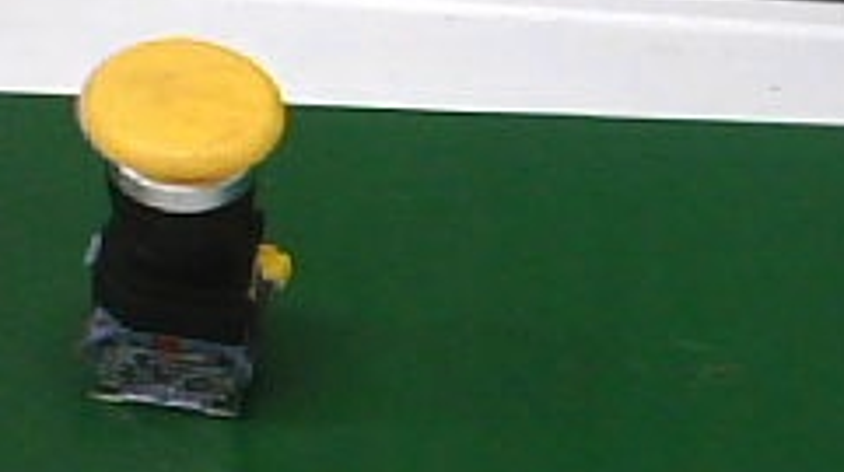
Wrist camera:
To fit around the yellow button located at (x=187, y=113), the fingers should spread 3.7 cm.
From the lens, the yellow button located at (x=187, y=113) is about 31.1 cm away.
